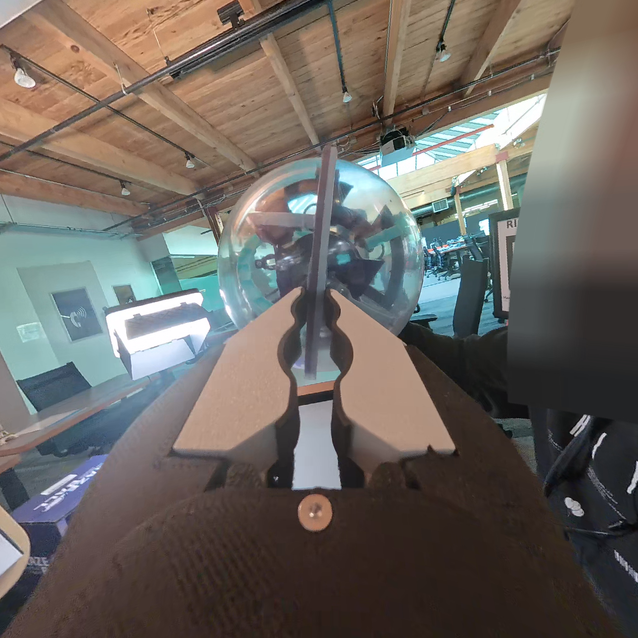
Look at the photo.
**Question:** distance camera the spot at pixel x=274, y=471
**Answer:** 0.53 m

**Question:** The spot at pixel x=213, y=63 — depth?
**Answer:** 2.89 m

**Question:** which of the spot at pixel x=379, y=426 and the spot at pixel x=464, y=18 does the camera see from farther away
**Answer:** The spot at pixel x=464, y=18

